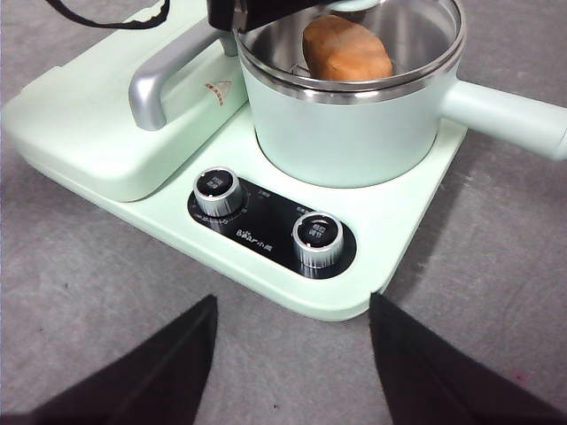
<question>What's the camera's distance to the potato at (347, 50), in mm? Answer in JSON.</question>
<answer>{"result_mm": 273}</answer>
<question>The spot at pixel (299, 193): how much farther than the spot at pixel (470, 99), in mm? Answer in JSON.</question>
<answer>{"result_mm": 44}</answer>
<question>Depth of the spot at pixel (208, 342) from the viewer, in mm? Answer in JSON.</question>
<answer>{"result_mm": 111}</answer>
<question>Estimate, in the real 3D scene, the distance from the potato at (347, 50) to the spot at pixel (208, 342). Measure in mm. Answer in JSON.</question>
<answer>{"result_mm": 227}</answer>
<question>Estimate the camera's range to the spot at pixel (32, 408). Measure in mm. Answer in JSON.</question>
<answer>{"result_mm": 277}</answer>
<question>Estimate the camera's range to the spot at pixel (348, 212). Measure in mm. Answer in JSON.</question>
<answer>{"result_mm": 291}</answer>
